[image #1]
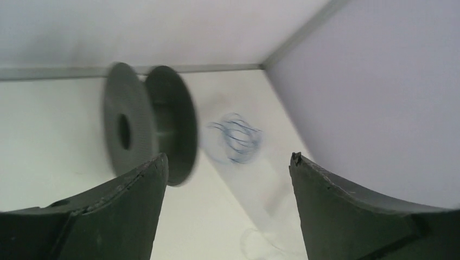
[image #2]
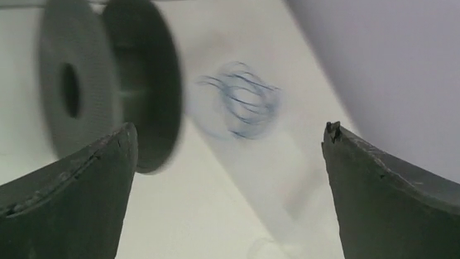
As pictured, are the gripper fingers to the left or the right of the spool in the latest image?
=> Right.
